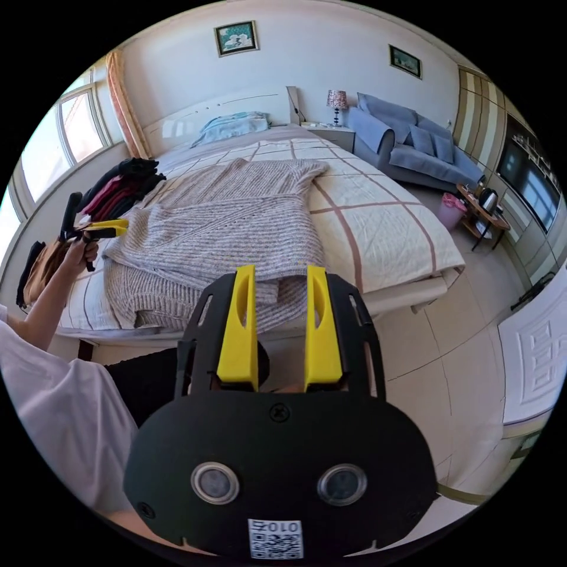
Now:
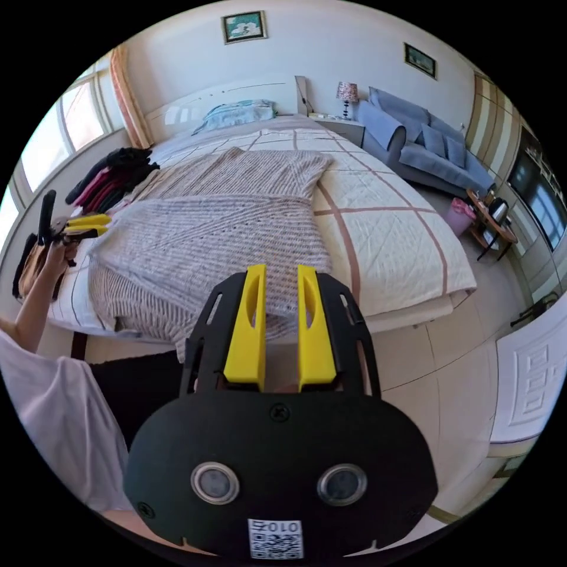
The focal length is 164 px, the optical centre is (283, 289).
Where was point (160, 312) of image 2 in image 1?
[186, 300]
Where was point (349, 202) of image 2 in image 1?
[346, 201]
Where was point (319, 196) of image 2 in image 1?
[319, 197]
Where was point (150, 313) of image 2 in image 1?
[175, 303]
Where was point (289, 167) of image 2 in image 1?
[291, 174]
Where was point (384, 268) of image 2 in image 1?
[379, 250]
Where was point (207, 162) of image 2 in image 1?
[214, 172]
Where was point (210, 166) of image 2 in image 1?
[219, 176]
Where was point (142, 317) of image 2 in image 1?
[166, 308]
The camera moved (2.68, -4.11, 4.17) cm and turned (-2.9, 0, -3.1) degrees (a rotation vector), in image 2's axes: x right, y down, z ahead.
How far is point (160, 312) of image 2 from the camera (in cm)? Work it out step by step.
Match in image 1: (186, 300)
Lens distortion: too large to triangulate
Depth by eye ≈ 22.0 cm
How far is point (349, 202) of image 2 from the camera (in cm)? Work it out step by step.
Match in image 1: (346, 201)
Lens distortion: too large to triangulate
Depth by eye ≈ 26.4 cm
